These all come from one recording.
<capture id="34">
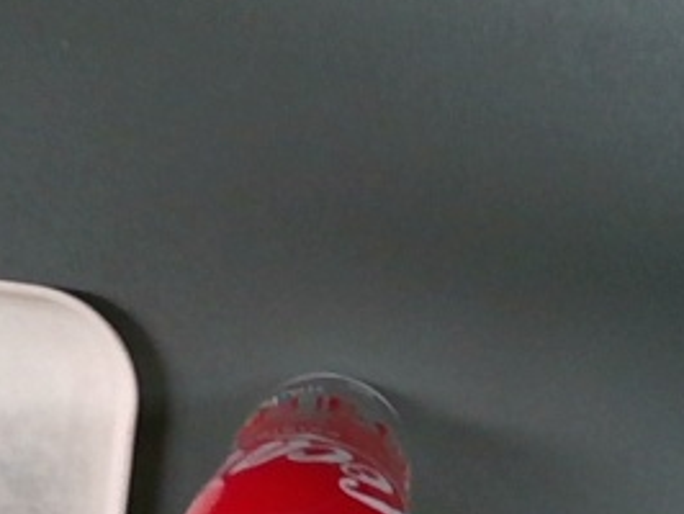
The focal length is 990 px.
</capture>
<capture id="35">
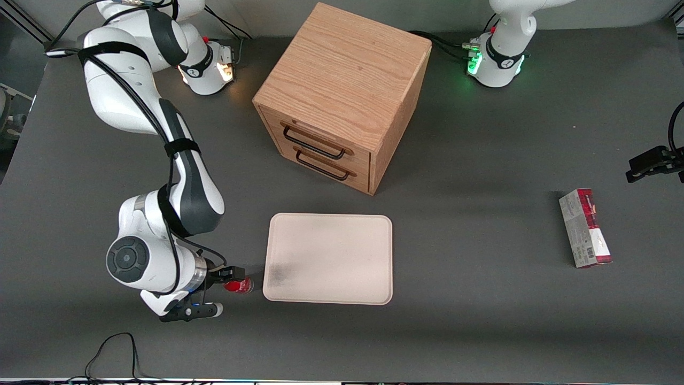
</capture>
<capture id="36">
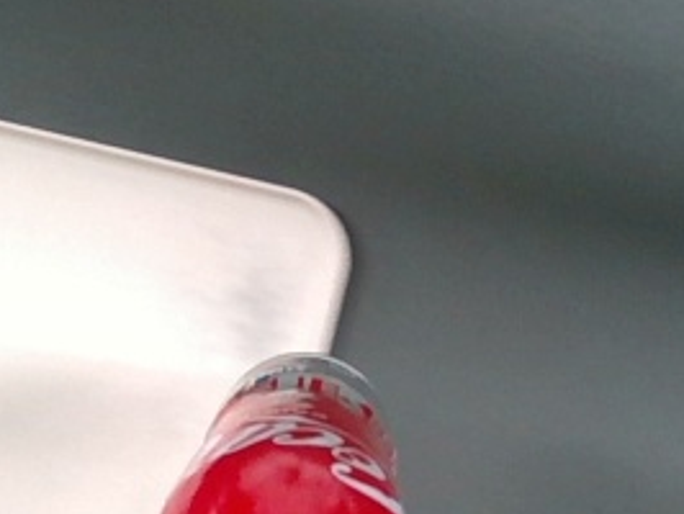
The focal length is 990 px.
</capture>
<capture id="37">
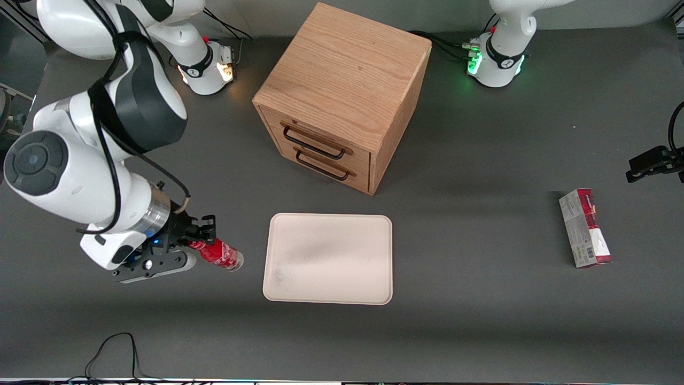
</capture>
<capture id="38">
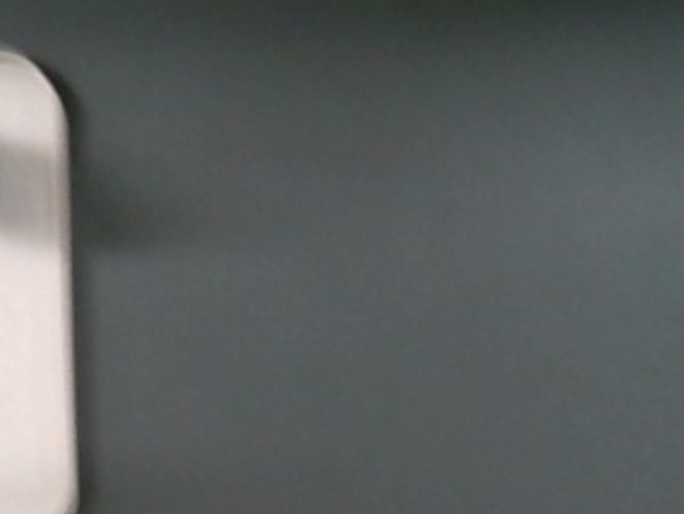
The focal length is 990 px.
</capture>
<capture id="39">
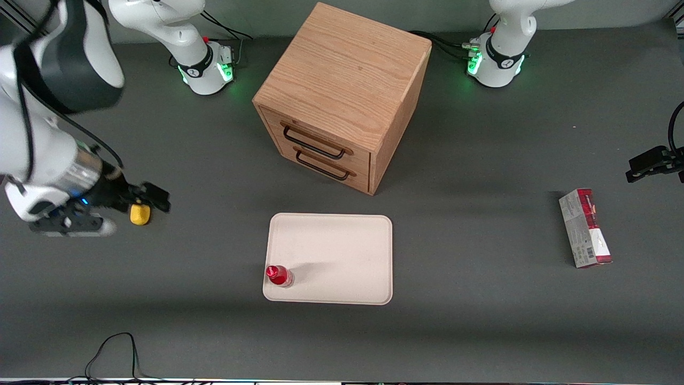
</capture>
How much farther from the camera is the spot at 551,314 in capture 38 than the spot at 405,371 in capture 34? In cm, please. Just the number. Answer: 22.4
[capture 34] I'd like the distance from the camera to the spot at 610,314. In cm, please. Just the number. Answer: 29.8
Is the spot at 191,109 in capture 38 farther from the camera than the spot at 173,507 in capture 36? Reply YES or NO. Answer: YES
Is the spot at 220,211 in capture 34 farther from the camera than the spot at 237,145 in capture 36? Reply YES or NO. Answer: NO
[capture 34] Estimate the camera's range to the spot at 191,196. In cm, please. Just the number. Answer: 29.7
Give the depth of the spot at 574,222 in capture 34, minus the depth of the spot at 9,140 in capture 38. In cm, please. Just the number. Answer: -23.2
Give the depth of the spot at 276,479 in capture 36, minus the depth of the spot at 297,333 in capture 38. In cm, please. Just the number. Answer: -35.9
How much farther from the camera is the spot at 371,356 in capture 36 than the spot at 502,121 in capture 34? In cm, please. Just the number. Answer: 21.8
